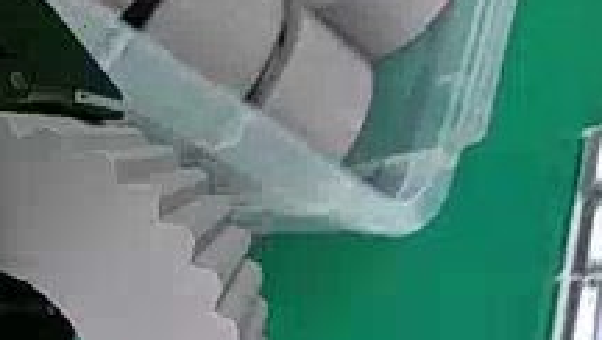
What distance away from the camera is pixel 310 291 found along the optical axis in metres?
0.390

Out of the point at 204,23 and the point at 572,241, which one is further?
the point at 572,241

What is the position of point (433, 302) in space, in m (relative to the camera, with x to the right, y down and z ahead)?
(0.102, 0.102, 0.452)

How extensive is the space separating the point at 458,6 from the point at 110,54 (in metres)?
0.196

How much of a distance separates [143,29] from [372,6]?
4.60 inches

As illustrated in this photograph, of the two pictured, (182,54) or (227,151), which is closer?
(227,151)

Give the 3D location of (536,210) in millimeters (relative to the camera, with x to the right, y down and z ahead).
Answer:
(221, 38, 544)

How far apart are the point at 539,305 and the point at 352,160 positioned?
0.303 metres

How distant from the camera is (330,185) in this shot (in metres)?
0.237

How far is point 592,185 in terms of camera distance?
54.8 cm

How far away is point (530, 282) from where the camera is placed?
0.523m

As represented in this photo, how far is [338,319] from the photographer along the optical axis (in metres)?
0.400

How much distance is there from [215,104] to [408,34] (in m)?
0.148

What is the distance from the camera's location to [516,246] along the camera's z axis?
0.519m

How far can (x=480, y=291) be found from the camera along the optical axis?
19.10 inches

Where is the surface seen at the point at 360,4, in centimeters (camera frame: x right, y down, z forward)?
(3.1, -8.4, 30.7)

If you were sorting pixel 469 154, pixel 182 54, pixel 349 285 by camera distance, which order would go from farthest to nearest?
pixel 469 154 → pixel 349 285 → pixel 182 54

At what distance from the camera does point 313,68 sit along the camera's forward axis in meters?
0.282

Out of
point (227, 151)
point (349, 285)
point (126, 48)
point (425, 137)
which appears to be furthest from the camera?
point (349, 285)

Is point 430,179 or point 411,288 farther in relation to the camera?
point 411,288

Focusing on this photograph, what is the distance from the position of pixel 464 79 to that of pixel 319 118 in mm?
76

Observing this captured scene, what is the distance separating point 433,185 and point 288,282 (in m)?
0.150

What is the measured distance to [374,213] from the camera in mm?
245
